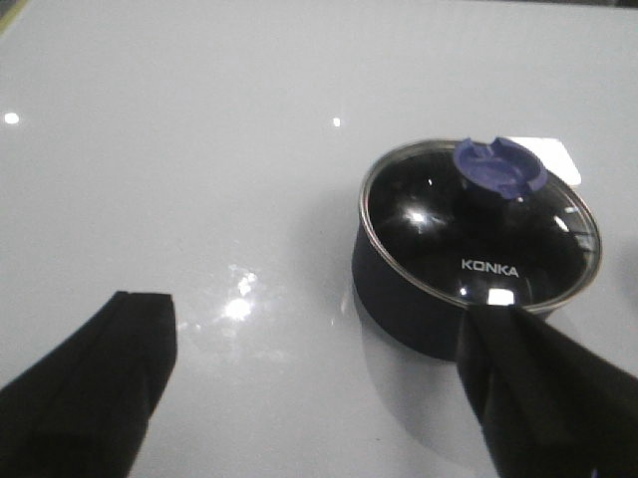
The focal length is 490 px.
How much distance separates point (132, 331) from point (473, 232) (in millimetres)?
272

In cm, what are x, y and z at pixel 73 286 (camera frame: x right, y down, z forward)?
(-19.5, 5.5, 39.0)

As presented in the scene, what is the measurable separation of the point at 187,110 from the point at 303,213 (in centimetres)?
20.1

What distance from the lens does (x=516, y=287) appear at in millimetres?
310

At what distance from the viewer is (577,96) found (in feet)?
2.08

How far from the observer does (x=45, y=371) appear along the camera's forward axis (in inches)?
3.21

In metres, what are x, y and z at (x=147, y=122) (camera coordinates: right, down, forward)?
(-0.187, -0.101, 0.530)

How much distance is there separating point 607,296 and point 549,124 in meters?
0.24

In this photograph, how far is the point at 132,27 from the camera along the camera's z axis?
2.166 ft

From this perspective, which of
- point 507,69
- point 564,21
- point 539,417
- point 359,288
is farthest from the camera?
point 564,21

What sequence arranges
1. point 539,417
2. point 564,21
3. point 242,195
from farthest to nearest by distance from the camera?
point 564,21 > point 242,195 > point 539,417

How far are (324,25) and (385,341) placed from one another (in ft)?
1.64

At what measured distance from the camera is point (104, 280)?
0.40 meters

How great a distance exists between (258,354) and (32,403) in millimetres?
299

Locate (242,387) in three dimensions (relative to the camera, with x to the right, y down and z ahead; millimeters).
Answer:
(-54, 121, 347)

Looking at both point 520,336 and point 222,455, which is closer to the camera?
point 520,336

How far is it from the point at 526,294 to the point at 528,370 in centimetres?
24.4

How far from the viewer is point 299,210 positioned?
461 millimetres

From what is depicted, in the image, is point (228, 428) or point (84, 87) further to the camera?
point (84, 87)

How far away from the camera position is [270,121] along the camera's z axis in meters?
0.55

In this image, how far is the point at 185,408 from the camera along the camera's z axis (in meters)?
0.33

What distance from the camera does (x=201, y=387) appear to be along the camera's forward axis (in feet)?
1.13
